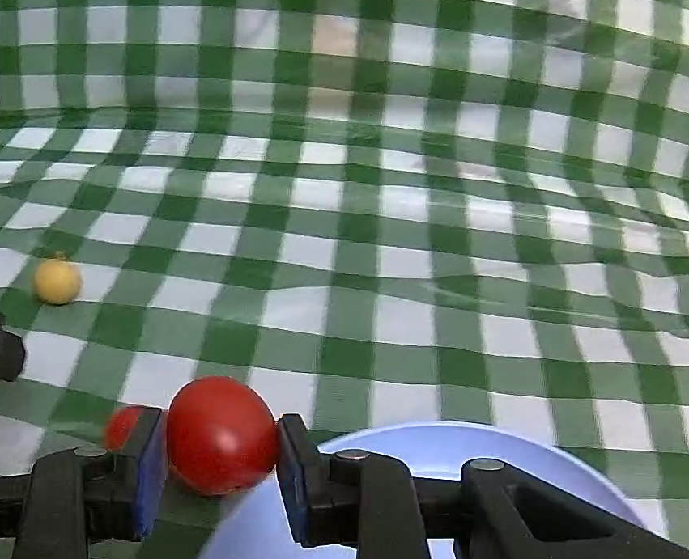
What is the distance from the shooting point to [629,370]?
323 mm

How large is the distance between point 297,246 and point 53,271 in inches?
5.89

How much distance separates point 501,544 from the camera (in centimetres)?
7.2

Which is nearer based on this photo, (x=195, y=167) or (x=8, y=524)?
(x=8, y=524)

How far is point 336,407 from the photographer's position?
288 millimetres

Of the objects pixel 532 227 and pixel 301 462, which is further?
pixel 532 227

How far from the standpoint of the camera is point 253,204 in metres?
0.408

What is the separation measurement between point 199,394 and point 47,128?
42.7 centimetres

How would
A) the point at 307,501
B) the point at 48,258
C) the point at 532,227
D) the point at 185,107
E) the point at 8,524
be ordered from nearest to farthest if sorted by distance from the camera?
the point at 8,524 < the point at 307,501 < the point at 48,258 < the point at 532,227 < the point at 185,107

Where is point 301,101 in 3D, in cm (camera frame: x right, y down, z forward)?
(-3.1, -14.2, 47.0)

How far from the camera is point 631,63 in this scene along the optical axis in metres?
0.442

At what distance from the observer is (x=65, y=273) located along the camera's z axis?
30.7 centimetres

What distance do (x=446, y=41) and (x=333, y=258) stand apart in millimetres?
207

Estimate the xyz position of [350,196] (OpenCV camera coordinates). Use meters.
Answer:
(0.005, -0.057, 0.417)

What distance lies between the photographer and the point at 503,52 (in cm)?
44.7

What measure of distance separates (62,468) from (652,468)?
28.9 cm

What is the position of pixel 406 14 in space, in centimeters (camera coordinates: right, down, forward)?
(5.5, -20.3, 43.8)

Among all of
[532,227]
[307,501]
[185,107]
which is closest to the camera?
[307,501]

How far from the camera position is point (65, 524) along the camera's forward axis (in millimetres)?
68

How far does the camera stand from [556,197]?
445 mm

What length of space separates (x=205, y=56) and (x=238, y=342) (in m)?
0.260

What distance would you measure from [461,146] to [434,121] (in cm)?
3.0

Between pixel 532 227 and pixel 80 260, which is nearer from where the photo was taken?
pixel 80 260
